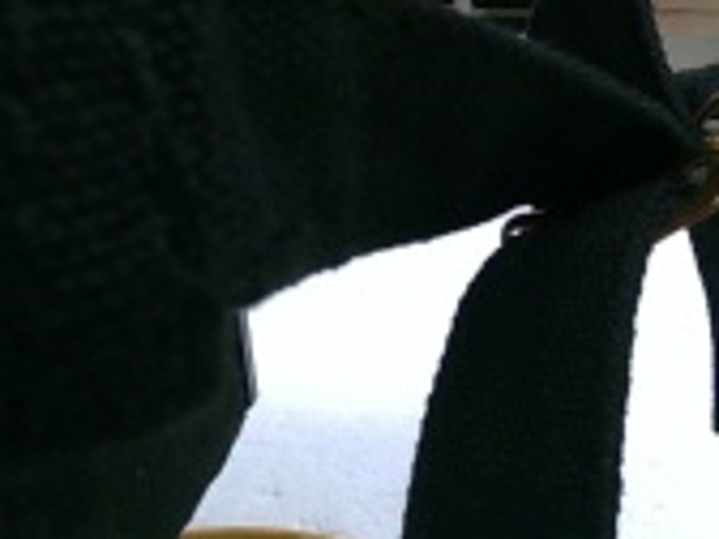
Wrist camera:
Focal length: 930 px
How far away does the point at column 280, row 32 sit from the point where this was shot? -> approximately 4.2 cm
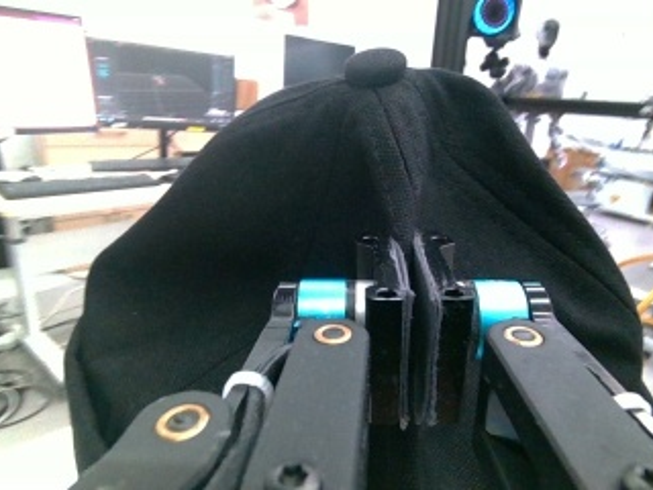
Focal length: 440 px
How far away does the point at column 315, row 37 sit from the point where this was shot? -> approximately 334.7 cm
